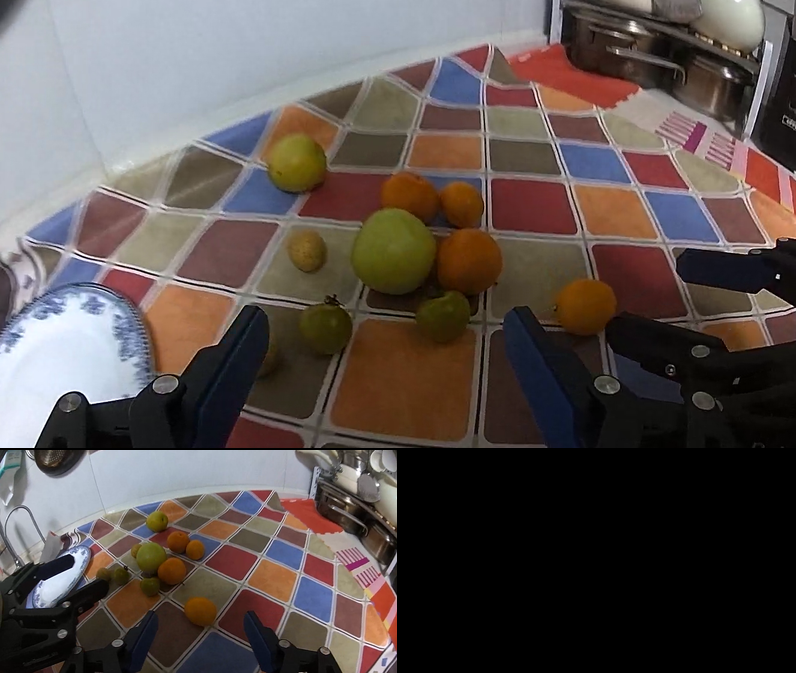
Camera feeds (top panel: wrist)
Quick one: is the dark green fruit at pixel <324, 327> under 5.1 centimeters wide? Yes
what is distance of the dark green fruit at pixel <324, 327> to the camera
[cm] 18.2
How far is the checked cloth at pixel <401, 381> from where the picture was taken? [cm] 17.6
